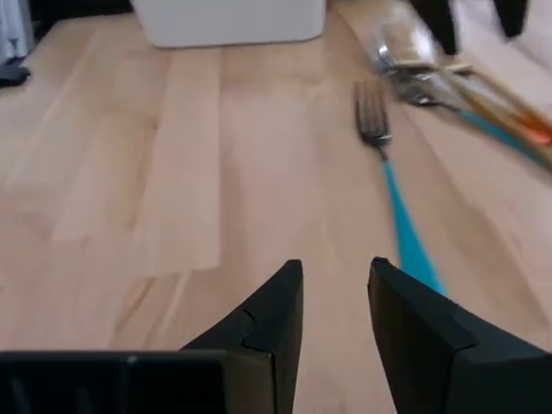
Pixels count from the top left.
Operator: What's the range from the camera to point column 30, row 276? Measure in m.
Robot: 0.195
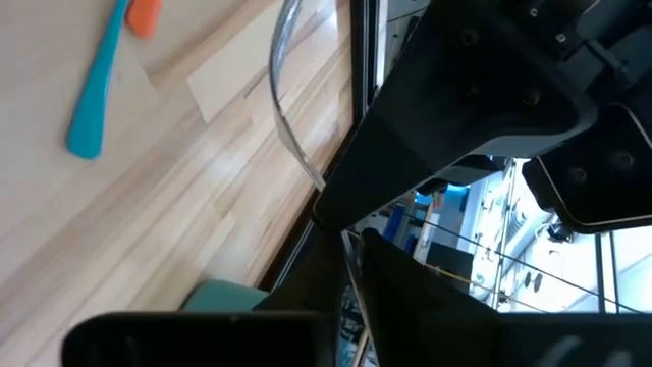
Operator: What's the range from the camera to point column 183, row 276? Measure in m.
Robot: 0.291
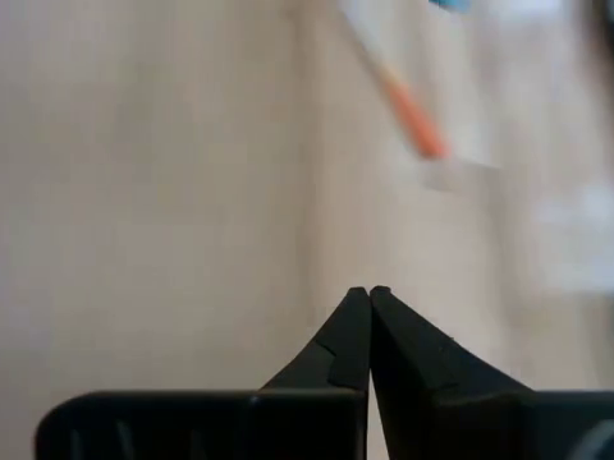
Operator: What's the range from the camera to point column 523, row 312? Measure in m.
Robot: 0.224
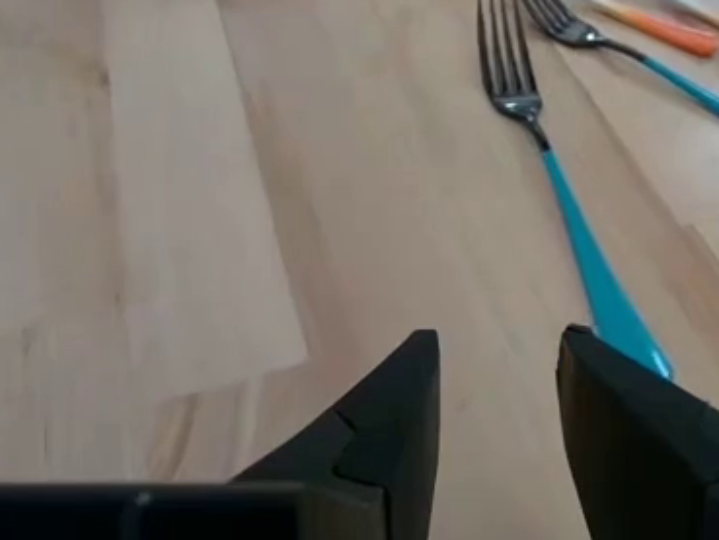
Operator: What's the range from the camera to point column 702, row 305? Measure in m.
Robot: 0.197
